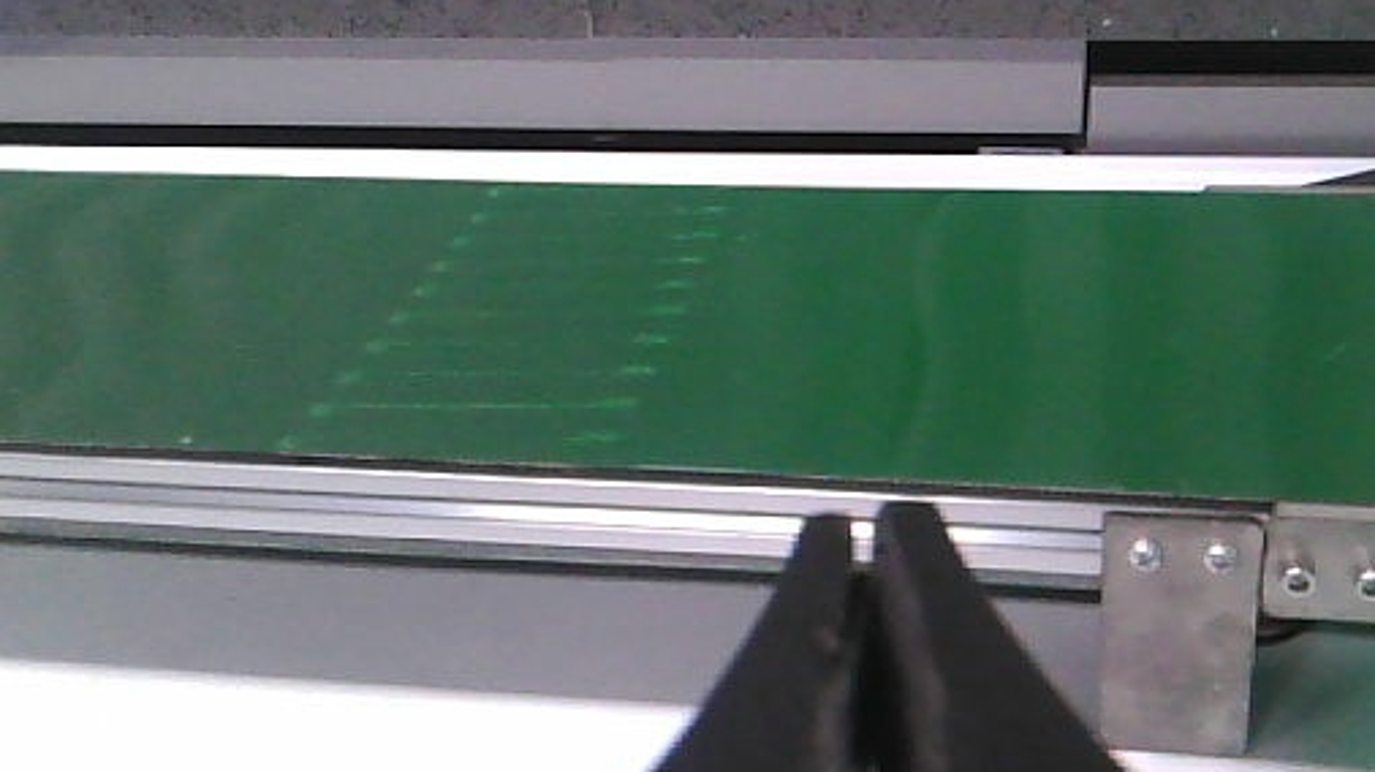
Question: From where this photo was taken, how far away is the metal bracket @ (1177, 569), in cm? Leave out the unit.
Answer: 29.4

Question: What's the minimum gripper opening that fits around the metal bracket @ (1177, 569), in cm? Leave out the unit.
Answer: 3.3

